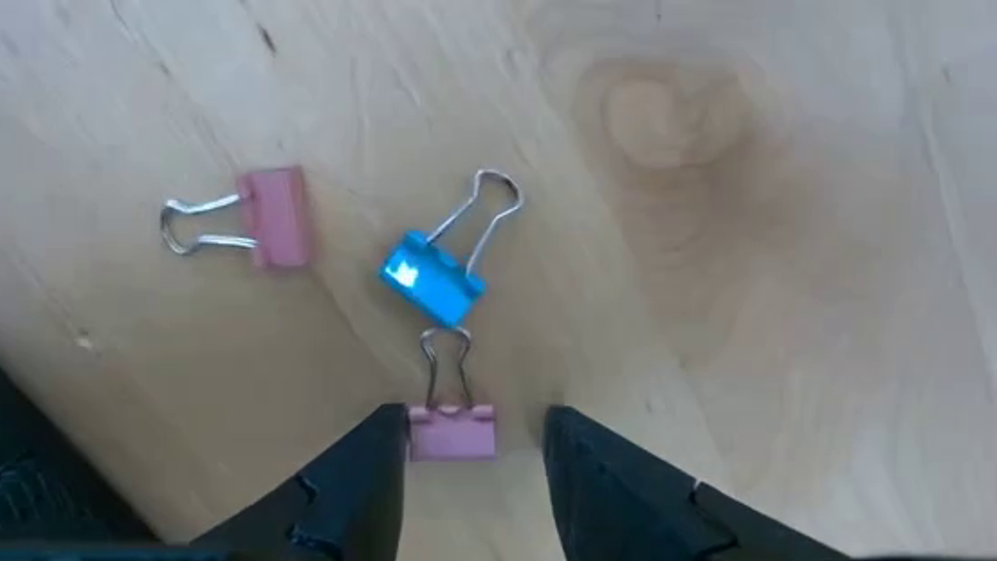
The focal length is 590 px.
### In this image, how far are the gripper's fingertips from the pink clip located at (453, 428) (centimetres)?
1.1

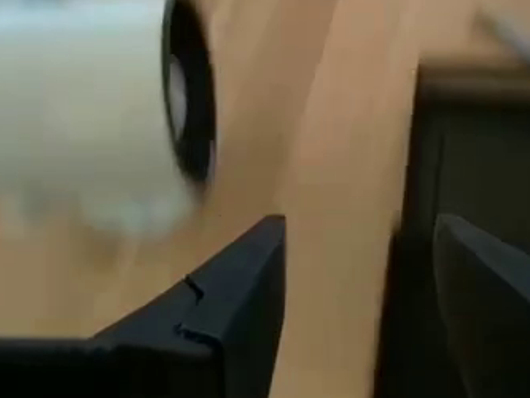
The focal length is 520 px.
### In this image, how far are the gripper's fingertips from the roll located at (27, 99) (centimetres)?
17.2

